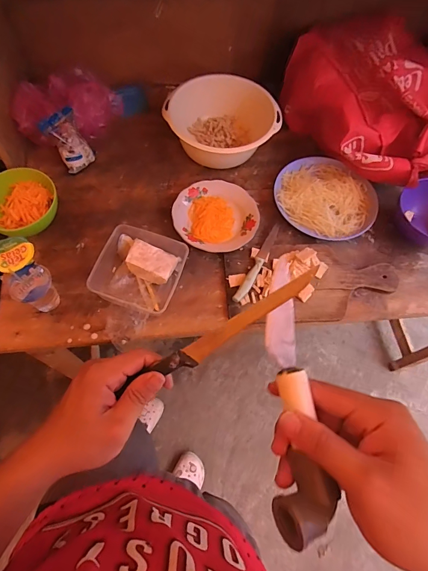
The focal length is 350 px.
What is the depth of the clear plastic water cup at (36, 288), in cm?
64.0
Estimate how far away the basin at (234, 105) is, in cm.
82.8
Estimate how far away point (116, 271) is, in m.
0.661
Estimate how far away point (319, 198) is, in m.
0.770
